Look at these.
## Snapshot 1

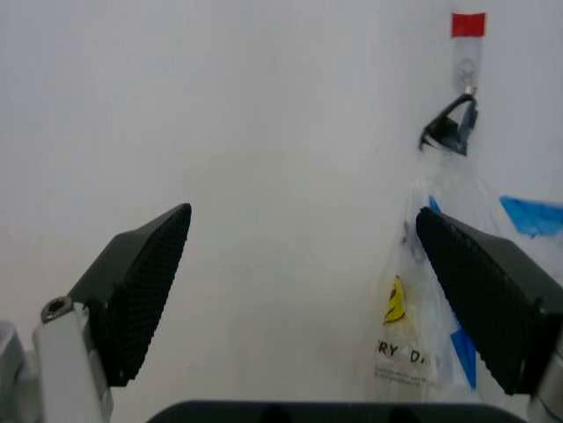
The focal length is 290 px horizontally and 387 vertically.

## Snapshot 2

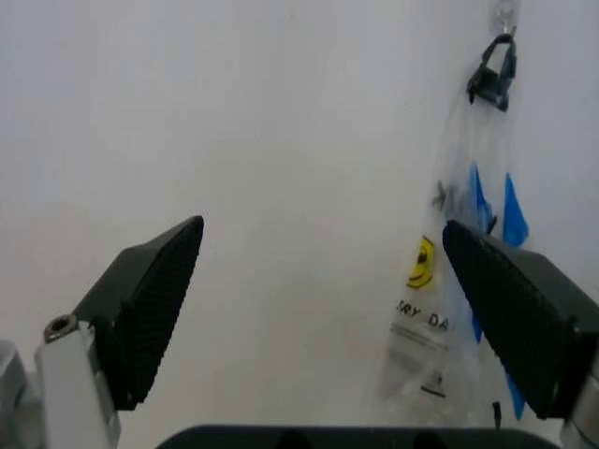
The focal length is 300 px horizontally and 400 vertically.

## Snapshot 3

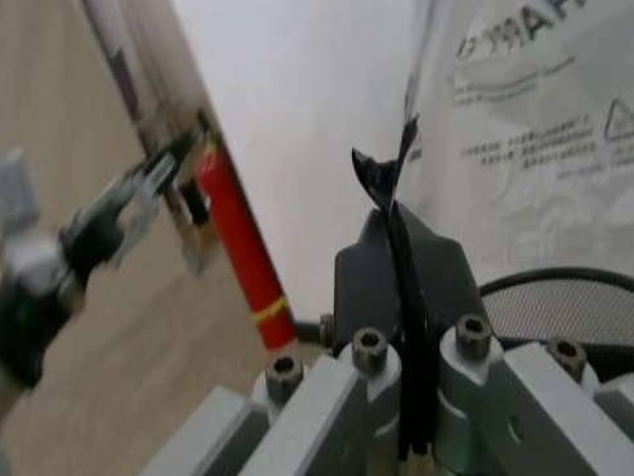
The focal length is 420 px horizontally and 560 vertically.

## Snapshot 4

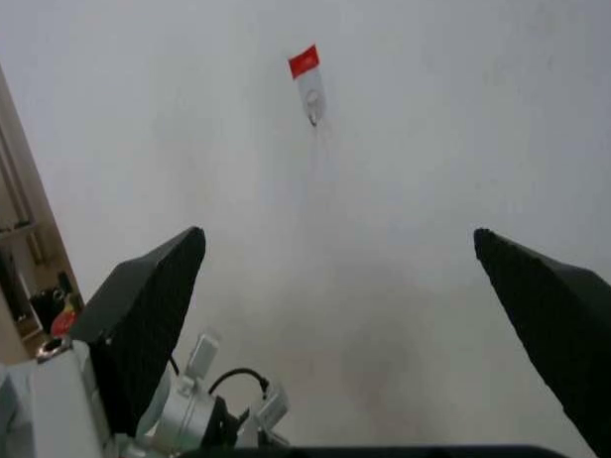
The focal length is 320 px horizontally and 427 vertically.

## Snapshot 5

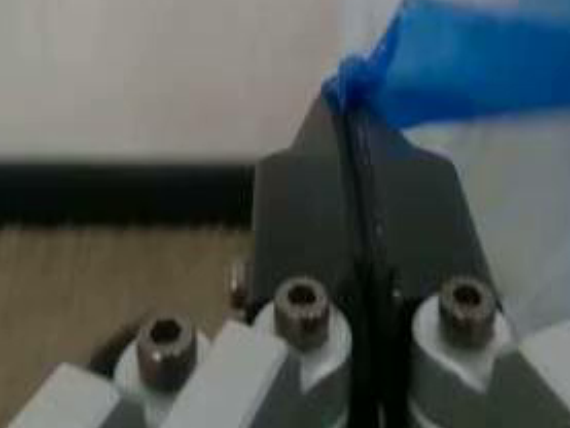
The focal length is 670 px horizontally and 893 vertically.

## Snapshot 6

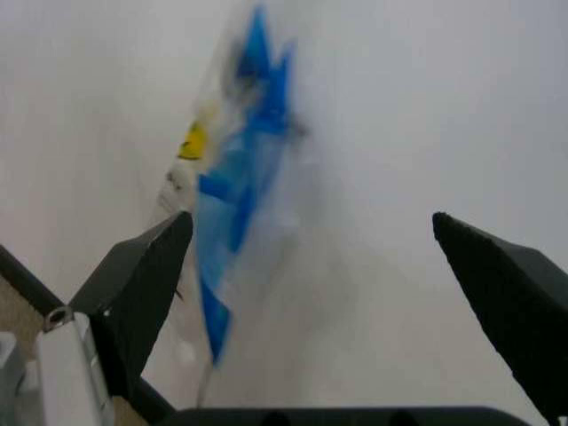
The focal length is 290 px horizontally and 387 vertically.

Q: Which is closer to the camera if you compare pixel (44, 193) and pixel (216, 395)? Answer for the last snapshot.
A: pixel (216, 395)
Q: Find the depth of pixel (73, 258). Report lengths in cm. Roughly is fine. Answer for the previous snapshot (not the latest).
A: 51
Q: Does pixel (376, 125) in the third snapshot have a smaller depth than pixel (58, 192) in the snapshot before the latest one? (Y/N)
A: N
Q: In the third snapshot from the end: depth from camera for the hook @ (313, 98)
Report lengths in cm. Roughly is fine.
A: 53
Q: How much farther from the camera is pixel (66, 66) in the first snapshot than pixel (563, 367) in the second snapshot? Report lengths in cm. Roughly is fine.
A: 33
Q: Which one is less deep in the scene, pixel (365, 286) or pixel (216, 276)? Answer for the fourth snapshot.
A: pixel (365, 286)
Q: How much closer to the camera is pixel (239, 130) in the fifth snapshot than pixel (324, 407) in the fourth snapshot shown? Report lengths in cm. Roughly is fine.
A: 17
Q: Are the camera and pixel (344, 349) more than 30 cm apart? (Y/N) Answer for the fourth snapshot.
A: Y
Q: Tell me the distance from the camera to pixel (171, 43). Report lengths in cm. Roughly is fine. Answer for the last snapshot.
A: 36
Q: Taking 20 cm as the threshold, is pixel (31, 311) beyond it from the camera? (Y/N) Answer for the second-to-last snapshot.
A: Y
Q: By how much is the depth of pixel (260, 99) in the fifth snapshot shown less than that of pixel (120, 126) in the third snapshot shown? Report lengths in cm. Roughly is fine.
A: 171
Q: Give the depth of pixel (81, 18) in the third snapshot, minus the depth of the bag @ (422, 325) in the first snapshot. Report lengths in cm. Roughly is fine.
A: 163
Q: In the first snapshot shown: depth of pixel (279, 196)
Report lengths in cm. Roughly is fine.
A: 43
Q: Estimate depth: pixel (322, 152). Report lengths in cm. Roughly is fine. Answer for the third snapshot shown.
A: 80
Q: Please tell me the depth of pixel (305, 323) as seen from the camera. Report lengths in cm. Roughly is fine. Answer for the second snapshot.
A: 46
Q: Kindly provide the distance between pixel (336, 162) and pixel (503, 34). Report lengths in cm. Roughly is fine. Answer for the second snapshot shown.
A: 26
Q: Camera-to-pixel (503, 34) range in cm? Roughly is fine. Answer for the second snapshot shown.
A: 41
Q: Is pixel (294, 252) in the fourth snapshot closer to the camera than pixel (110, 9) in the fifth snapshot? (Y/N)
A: N
